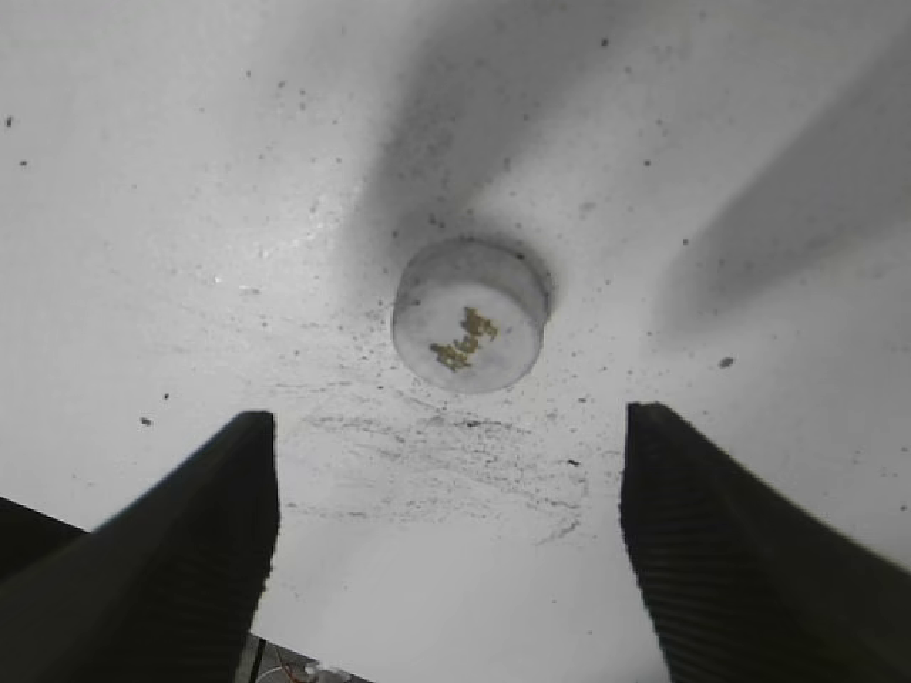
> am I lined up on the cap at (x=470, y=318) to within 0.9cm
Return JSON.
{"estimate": false}
